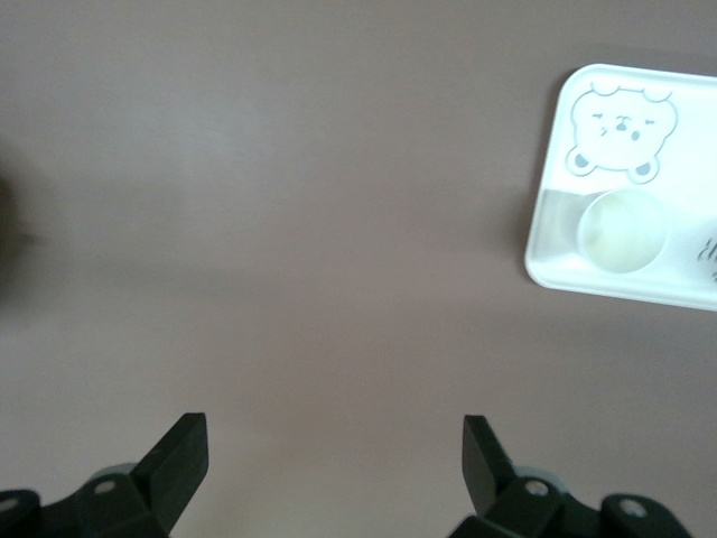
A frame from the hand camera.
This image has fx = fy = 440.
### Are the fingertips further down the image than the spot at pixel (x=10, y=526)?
nope

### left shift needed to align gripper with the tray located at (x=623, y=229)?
nope

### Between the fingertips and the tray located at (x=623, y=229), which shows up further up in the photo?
the tray located at (x=623, y=229)

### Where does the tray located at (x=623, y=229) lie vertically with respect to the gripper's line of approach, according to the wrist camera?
8.3 cm up

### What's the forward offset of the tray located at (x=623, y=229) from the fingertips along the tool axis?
28.4 cm

